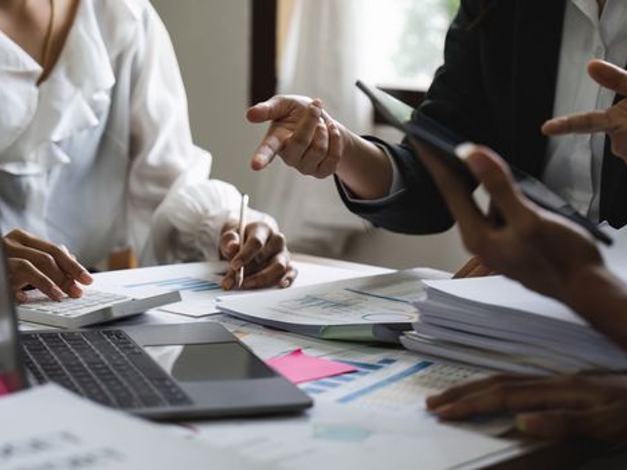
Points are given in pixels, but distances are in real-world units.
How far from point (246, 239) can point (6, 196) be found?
0.52 m

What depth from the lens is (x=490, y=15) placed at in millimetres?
1525

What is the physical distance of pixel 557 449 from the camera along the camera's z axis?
2.46ft

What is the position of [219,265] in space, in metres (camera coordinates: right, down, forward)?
(-0.14, 0.05, 1.48)

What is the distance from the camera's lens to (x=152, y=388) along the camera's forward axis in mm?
799

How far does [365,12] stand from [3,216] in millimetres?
1356

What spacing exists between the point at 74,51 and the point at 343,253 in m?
1.36

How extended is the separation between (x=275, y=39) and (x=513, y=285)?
2234 millimetres

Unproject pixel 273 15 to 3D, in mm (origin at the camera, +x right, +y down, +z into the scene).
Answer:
(-124, -676, 3041)

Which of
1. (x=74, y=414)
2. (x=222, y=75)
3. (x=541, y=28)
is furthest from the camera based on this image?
(x=222, y=75)

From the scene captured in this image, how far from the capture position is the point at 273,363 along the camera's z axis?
0.94 m

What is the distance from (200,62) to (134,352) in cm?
243

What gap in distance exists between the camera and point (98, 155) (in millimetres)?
1867

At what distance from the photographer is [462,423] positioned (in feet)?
2.54

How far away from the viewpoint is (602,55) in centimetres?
145

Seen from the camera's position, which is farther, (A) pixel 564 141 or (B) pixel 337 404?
(A) pixel 564 141

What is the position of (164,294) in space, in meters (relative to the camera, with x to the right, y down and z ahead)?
(-0.18, 0.07, 1.17)

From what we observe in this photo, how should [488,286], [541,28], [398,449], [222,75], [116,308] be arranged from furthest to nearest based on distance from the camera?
[222,75] → [541,28] → [116,308] → [488,286] → [398,449]

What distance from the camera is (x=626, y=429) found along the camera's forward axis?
0.76 m

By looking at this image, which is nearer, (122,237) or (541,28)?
(541,28)

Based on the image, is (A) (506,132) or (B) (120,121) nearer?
(A) (506,132)

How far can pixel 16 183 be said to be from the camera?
168 centimetres

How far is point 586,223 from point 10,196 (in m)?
1.19
